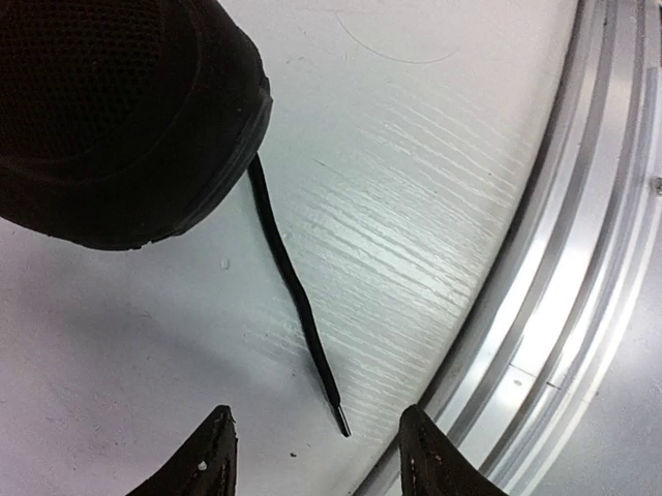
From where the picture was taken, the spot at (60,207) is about 6.4 cm away.
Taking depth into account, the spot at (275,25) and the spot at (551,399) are 20.2 cm apart.
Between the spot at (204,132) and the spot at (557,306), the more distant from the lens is the spot at (557,306).
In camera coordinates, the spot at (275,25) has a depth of 11.7 cm.
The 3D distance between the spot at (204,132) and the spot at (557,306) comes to 14.9 cm.
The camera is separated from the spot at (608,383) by 13.8 cm.
